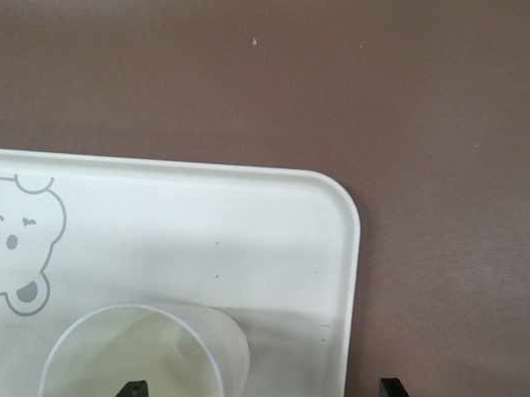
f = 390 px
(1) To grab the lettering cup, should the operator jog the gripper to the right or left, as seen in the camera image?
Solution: left
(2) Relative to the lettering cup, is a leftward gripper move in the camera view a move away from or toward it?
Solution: toward
